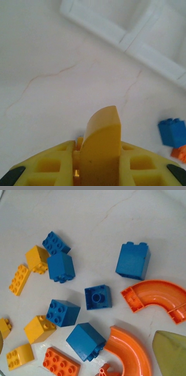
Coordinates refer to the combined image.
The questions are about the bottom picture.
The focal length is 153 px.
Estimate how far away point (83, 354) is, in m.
0.199
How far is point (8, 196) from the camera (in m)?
0.417
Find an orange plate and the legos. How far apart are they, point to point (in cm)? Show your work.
Orange plate: pixel (60, 364), depth ~ 23.7 cm
Legos: pixel (62, 312), depth ~ 21.6 cm
Offset in the image plane ~ 8.6 cm
Depth offset = 23.7 - 21.6 = 2.1 cm
Total distance = sqrt(offset in the image plane**2 + depth offset**2) = sqrt(8.6**2 + 2.1**2) = 8.9 cm
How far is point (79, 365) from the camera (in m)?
0.231
